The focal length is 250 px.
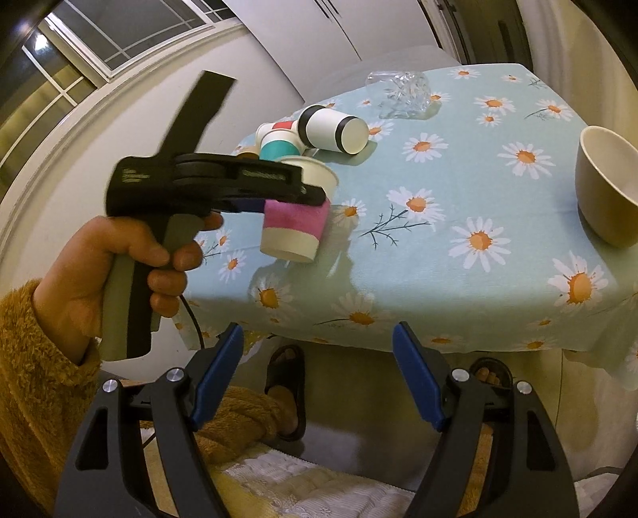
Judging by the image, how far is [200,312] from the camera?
1.324 feet

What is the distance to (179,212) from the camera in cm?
13.4

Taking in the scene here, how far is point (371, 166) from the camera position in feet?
0.943

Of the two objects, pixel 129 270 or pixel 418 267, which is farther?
pixel 418 267

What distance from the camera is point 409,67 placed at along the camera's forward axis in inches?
19.09

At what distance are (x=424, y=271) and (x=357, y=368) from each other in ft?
1.536

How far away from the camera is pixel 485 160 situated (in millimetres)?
199

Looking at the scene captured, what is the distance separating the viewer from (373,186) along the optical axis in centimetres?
26.8

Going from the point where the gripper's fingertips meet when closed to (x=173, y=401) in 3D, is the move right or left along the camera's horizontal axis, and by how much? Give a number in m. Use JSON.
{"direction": "left", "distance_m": 0.047}

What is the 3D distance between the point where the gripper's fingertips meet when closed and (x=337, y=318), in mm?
107

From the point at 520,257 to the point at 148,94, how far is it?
1.143m

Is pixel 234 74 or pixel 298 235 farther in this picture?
pixel 234 74

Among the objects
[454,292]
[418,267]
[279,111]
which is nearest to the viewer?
[454,292]

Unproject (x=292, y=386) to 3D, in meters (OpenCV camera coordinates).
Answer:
(-0.063, 0.324, 0.589)

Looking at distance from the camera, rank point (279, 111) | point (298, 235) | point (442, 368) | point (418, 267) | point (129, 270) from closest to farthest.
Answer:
1. point (442, 368)
2. point (129, 270)
3. point (418, 267)
4. point (298, 235)
5. point (279, 111)

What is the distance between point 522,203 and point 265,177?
22.0cm

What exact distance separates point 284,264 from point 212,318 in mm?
223

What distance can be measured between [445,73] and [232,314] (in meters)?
0.594

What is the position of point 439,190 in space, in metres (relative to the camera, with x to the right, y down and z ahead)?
(0.124, -0.075, 0.216)

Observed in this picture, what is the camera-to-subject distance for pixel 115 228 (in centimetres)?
10.2

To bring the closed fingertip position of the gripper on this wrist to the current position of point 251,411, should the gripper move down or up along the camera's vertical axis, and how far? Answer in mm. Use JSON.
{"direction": "down", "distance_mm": 261}

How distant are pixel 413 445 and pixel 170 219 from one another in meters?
0.603

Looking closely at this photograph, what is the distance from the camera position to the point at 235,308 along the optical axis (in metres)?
0.315

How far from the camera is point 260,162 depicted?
138 mm

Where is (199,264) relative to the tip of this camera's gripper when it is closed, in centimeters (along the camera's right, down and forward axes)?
(-8.2, -3.7, 2.9)

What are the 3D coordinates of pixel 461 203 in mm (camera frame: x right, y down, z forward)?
(137, -58, 196)

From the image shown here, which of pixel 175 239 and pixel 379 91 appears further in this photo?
pixel 379 91
